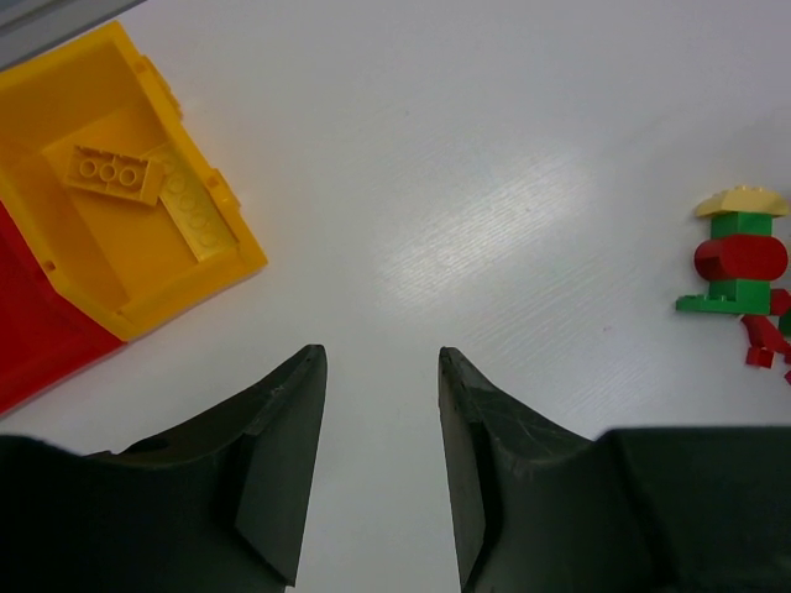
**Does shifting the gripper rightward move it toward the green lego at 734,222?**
yes

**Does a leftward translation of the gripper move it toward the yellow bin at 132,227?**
yes

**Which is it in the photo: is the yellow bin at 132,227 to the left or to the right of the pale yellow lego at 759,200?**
left

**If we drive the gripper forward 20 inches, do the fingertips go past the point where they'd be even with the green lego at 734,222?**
yes

